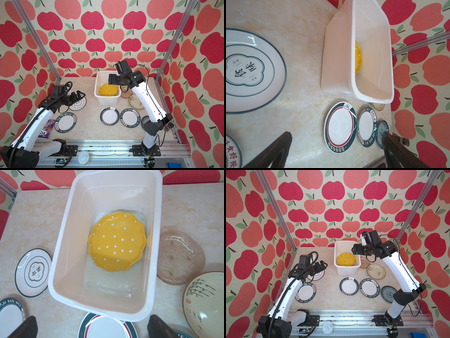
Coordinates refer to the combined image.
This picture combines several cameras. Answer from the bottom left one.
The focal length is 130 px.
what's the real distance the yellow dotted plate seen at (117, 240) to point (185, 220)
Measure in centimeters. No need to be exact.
Roughly 23 cm.
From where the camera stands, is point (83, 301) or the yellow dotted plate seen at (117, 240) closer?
Point (83, 301).
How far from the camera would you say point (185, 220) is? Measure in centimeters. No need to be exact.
Roughly 47 cm.
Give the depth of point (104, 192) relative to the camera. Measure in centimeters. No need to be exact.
Roughly 42 cm.
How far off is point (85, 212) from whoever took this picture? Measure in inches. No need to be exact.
Roughly 17 in.
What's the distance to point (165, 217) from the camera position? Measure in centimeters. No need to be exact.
Roughly 48 cm.
